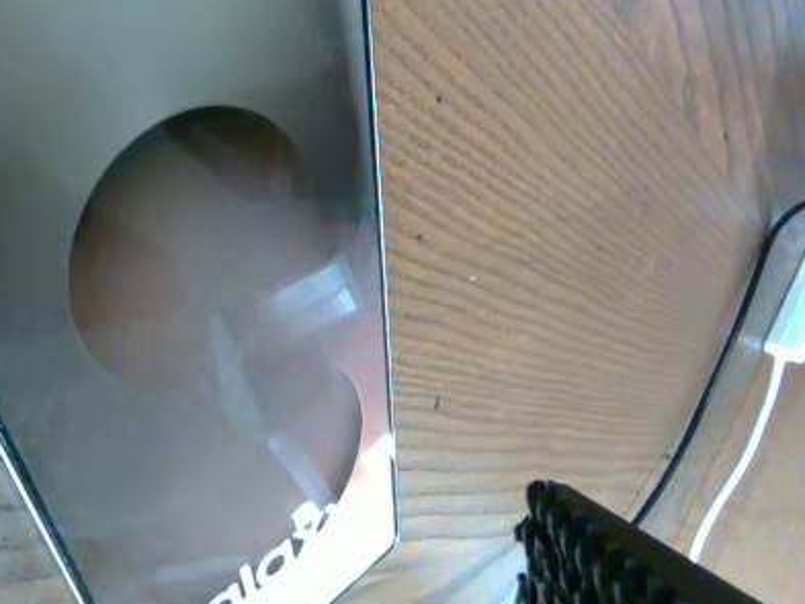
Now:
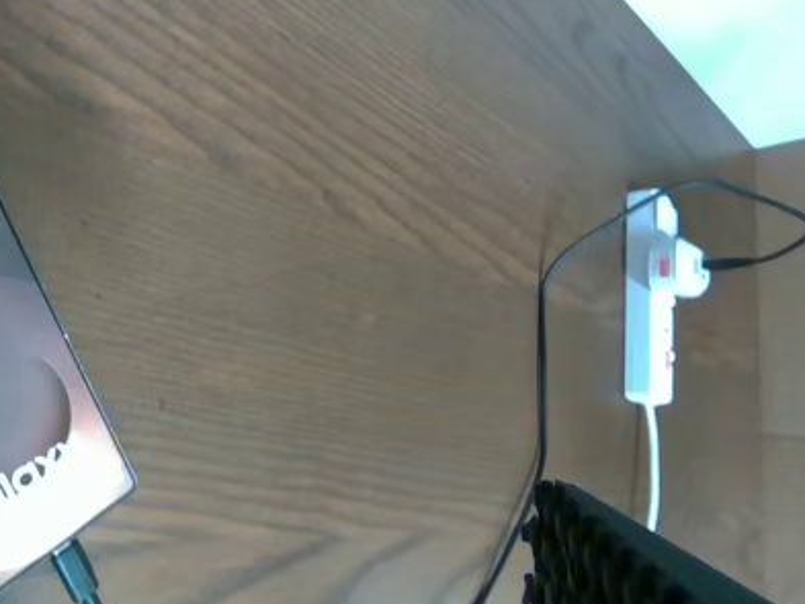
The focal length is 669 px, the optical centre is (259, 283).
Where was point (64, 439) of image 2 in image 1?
[339, 494]
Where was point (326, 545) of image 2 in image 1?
[515, 544]
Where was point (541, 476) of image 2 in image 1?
[681, 435]
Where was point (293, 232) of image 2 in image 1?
[640, 136]
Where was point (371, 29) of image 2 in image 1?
out of view
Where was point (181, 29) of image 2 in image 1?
out of view
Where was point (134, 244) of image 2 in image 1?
[484, 145]
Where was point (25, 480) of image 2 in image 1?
[274, 566]
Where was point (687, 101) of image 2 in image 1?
out of view
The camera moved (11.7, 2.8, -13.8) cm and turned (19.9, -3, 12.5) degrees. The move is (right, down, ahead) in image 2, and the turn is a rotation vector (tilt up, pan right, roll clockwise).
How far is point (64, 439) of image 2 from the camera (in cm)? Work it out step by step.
In image 1: (339, 494)
Lens distortion: small
With the camera's turn undone = (339, 494) rotated by (-19.9, 3, -12.5) degrees = (476, 763)
Shift in x = 476 − 64 = 412 px
Pixels from centre = 476 − 259 = 217 px
Depth = (focal length × move right − pixels from centre × move ahead) ÷ shift = (669 × 11.7 − 217 × (-13.8)) ÷ 412 = (7827.3 − (-2994.6)) ÷ 412 = 10821.9 ÷ 412 = 26.3 cm
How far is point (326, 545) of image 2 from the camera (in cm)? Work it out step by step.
In image 1: (515, 544)
Lens distortion: small
With the camera's turn undone = (515, 544) rotated by (-19.9, 3, -12.5) degrees = (711, 789)
Shift in x = 711 − 326 = 385 px
Pixels from centre = 711 − 259 = 452 px
Depth = (focal length × move right − pixels from centre × move ahead) ÷ shift = (669 × 11.7 − 452 × (-13.8)) ÷ 385 = (7827.3 − (-6237.6)) ÷ 385 = 14064.9 ÷ 385 = 36.5 cm
